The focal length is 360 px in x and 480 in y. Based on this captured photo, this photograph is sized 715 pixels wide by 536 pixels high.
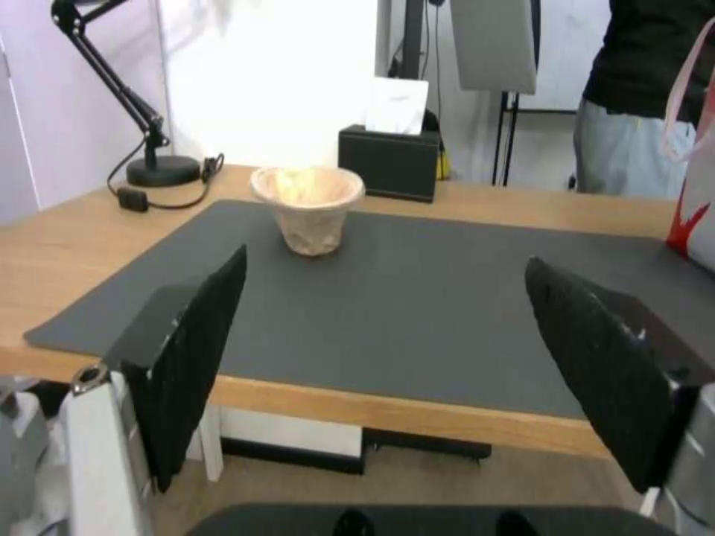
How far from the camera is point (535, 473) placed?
4.177 ft

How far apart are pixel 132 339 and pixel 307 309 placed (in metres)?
0.310

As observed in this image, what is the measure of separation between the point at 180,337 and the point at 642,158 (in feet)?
4.655

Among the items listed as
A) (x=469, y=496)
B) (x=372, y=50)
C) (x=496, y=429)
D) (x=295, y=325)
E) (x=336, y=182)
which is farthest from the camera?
(x=469, y=496)

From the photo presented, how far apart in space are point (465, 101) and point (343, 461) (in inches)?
99.18

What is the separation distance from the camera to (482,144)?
308.0 centimetres

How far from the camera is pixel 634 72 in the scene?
43.36 inches

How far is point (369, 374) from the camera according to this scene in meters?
0.318

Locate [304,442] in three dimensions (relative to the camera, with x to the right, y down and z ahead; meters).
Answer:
(-0.177, 0.445, 1.232)

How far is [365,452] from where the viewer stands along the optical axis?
1.291 meters

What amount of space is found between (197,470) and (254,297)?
102.6cm

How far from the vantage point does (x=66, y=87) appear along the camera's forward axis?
912 millimetres

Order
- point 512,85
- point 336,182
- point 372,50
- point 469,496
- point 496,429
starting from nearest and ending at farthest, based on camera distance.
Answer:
1. point 496,429
2. point 336,182
3. point 372,50
4. point 469,496
5. point 512,85

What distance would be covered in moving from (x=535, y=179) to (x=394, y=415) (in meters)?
3.108

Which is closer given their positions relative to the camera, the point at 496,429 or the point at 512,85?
the point at 496,429

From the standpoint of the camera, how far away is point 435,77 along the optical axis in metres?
2.961

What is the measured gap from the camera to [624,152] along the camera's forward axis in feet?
3.760

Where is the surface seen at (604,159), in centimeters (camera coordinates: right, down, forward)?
(81.6, -26.7, 119.2)

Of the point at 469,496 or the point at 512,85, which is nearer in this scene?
the point at 469,496

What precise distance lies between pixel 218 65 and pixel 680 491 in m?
0.991

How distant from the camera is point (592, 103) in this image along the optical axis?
1.219 meters

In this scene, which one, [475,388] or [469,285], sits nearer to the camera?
[475,388]

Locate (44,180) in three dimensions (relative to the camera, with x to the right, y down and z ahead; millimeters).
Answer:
(-855, -178, 986)
